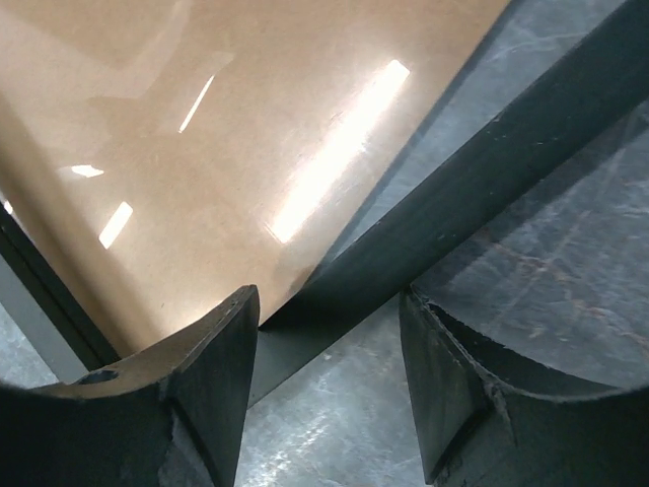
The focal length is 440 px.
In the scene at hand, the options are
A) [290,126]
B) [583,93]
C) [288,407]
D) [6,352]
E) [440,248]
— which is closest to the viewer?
[583,93]

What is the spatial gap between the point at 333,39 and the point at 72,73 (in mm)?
121

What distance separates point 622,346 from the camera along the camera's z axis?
12.8 centimetres

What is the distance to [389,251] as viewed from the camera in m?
0.135

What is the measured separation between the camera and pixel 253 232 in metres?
0.170

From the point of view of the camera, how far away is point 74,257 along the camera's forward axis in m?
0.208

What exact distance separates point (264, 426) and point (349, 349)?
5.9cm

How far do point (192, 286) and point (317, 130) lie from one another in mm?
87

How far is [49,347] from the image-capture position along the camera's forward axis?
19.5cm

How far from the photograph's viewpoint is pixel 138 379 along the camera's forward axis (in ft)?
0.233

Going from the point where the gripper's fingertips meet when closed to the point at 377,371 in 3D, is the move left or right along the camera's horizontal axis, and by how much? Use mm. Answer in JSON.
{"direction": "right", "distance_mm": 18}

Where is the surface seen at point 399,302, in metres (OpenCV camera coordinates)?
(0.026, 0.021, 0.152)

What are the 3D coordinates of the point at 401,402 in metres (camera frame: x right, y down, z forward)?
(0.028, 0.059, 0.162)

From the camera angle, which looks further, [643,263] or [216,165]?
[216,165]

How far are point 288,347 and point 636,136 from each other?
0.124 metres

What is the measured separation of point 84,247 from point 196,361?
151 millimetres

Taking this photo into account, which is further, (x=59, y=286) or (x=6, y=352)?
(x=6, y=352)

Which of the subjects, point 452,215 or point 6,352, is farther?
point 6,352

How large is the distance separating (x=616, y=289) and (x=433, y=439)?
0.238 feet

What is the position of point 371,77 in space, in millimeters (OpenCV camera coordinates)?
(15, -53, 140)

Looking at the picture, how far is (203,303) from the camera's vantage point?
187 millimetres

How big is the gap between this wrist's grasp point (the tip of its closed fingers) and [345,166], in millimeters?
44

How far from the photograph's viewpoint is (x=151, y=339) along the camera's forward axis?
20.1 cm

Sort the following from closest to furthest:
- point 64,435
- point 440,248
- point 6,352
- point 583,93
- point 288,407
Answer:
point 64,435, point 583,93, point 440,248, point 288,407, point 6,352

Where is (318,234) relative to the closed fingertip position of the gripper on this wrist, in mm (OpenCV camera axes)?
(-3, -20, 10)

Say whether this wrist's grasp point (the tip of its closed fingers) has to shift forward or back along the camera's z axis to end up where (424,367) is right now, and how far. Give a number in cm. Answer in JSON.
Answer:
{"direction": "back", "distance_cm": 3.9}

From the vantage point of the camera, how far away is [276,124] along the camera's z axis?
6.18 inches
